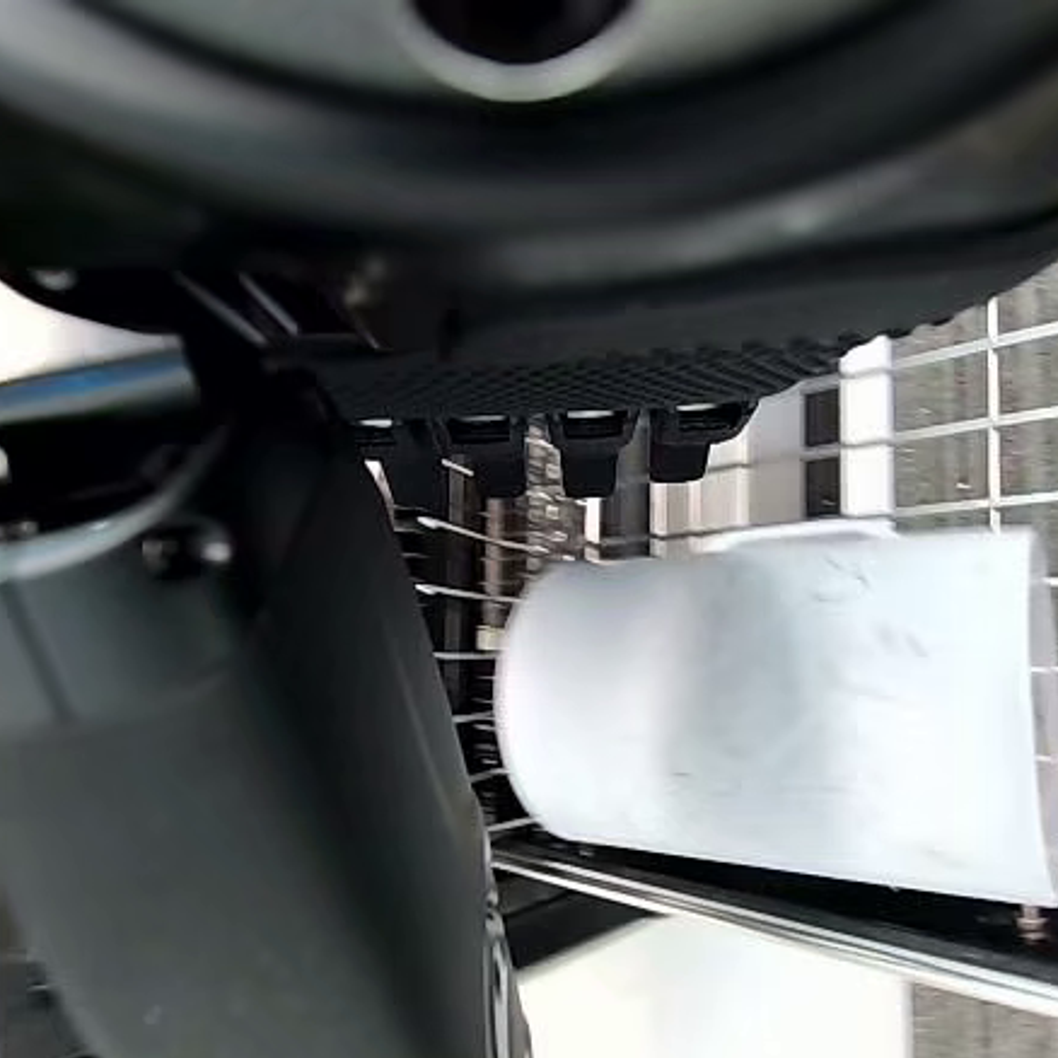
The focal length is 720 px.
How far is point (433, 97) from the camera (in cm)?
4.3
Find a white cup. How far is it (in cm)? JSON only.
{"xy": [829, 706], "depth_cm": 14.2}
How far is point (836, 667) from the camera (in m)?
0.142
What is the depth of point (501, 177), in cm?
4.6
